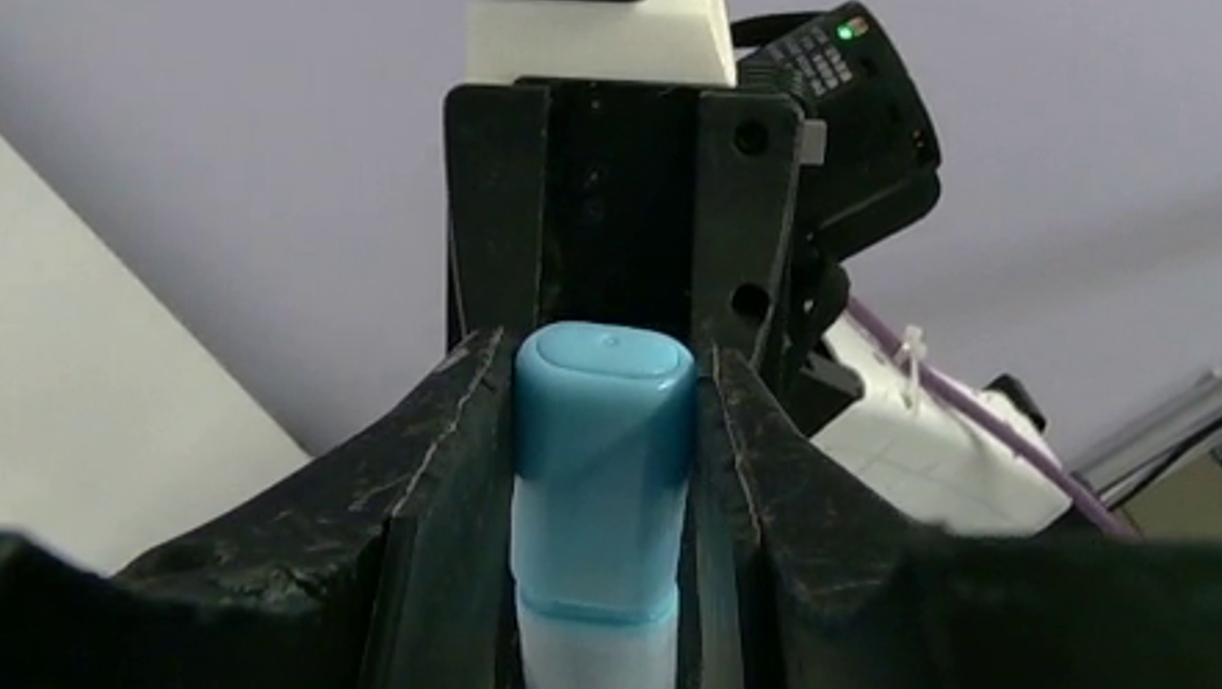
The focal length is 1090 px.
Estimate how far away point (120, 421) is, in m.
0.638
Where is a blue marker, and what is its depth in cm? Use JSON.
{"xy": [606, 394], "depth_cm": 13.2}
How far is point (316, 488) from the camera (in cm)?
9.2
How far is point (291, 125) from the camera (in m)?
0.740
